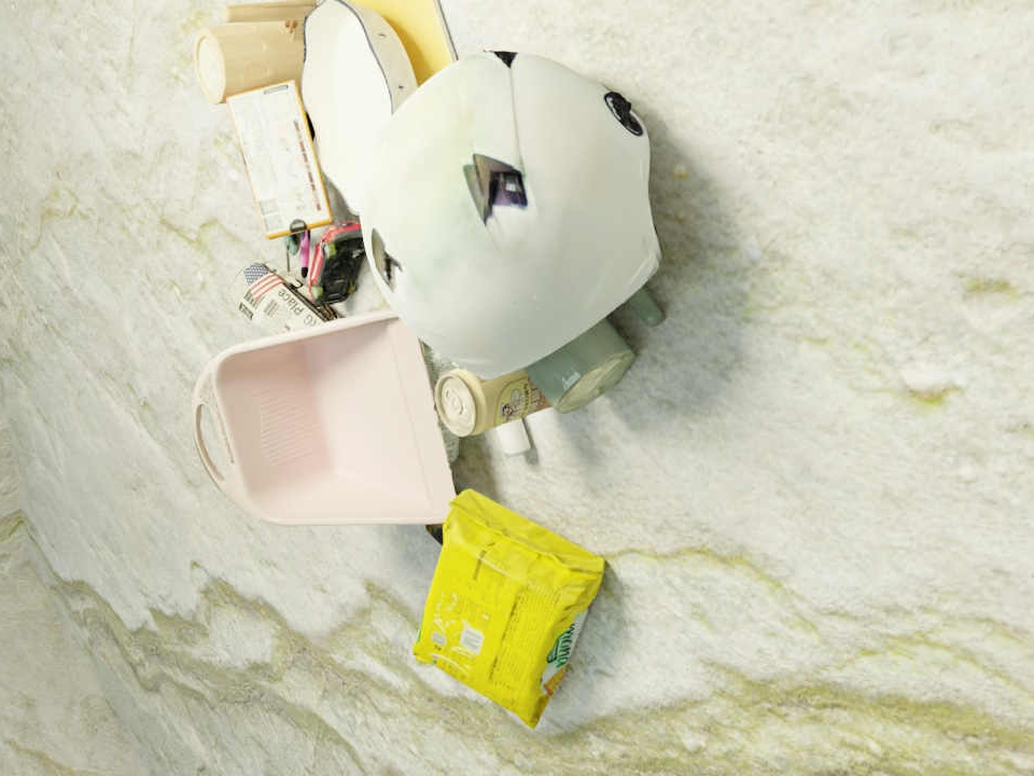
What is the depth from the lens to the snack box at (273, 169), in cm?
104.6
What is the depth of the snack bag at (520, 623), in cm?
96.4
